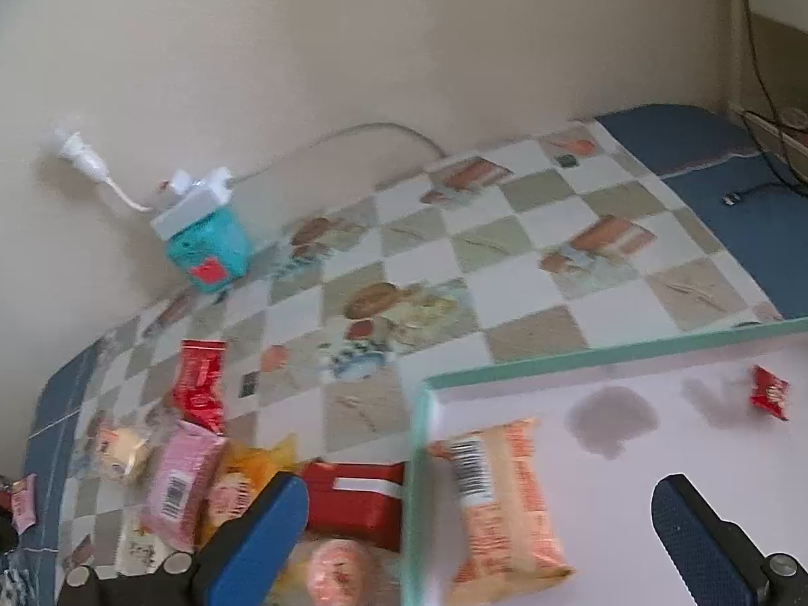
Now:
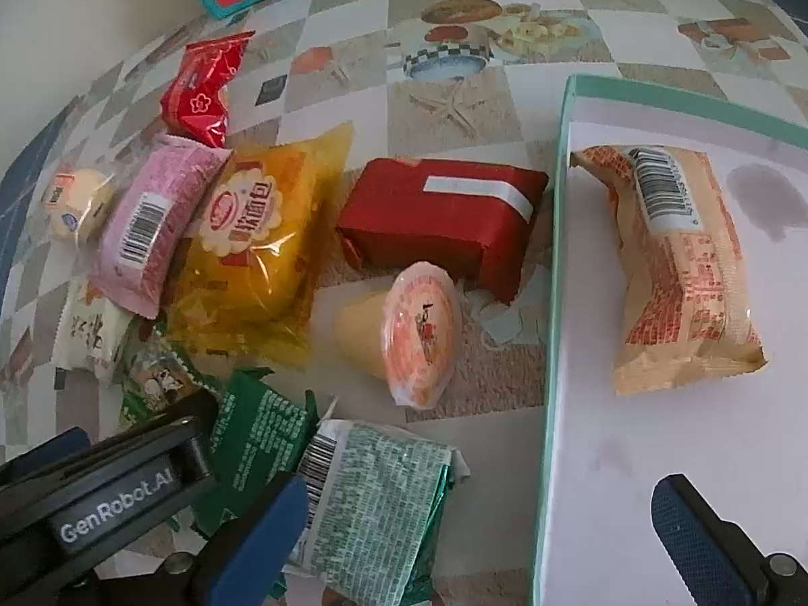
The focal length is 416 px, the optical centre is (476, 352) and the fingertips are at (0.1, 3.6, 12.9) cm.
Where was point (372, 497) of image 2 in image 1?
out of view
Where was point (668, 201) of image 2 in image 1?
[469, 485]
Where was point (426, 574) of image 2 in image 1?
out of view
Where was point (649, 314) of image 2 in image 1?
[464, 561]
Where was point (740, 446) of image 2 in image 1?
out of view
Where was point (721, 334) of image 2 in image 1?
[513, 569]
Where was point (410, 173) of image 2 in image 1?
[326, 474]
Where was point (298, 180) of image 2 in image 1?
[264, 479]
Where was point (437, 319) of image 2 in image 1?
[349, 570]
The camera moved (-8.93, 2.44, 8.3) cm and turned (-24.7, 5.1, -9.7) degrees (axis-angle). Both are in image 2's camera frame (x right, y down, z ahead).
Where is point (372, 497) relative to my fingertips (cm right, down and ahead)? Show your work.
In image 1: out of view, so can't triangulate
Estimated depth ~ 12.6 cm
Right of the camera ~ -3.4 cm
Down from the camera ~ 4.7 cm
Offset = (right, down, depth) - fingertips = (-3.4, 4.7, 12.6) - (0.1, 3.6, 12.9) = (-3.5, 1.1, -0.3) cm
Would the fingertips close on that exact spot? maybe
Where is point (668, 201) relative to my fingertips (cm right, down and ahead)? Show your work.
In image 1: (469, 485)
Lens distortion: too large to triangulate
Estimated depth ~ 12.2 cm
Right of the camera ~ 6.4 cm
Down from the camera ~ -5.1 cm
Offset = (right, down, depth) - fingertips = (6.4, -5.1, 12.2) - (0.1, 3.6, 12.9) = (6.3, -8.7, -0.7) cm
Would the fingertips close on that exact spot? no
